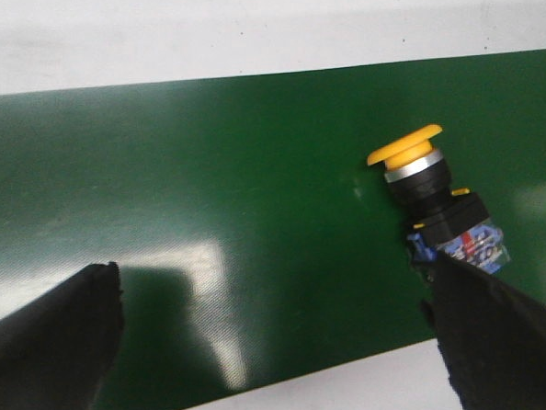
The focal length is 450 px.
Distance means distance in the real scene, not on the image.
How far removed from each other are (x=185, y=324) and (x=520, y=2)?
0.358 m

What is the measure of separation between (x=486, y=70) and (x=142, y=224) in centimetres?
21.2

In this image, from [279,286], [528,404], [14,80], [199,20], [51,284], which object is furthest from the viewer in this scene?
[199,20]

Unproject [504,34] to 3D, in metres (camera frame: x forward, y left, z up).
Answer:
(0.344, -0.178, 0.131)

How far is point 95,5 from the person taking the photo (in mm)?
271

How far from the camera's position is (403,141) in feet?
0.722

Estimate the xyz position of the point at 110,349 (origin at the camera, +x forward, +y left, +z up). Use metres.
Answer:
(0.098, 0.034, -0.031)

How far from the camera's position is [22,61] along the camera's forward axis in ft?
0.829

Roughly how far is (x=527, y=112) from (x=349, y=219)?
0.131 meters

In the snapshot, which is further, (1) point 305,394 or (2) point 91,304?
(1) point 305,394

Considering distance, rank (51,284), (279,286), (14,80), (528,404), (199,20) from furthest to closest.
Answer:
(199,20) → (14,80) → (279,286) → (51,284) → (528,404)

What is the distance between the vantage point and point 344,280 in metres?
0.225

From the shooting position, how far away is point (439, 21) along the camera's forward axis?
332mm

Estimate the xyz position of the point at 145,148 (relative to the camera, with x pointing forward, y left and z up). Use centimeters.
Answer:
(21.3, 6.0, 2.7)

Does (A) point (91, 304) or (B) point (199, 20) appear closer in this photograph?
(A) point (91, 304)

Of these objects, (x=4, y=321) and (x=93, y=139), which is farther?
(x=93, y=139)

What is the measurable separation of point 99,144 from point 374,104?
0.469 feet

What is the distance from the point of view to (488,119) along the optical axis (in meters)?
0.258

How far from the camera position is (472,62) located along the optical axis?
262mm

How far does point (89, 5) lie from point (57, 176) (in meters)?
0.128

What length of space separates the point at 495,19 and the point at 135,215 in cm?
31.1

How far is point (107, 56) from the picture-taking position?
0.870 ft

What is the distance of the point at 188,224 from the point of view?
213 mm
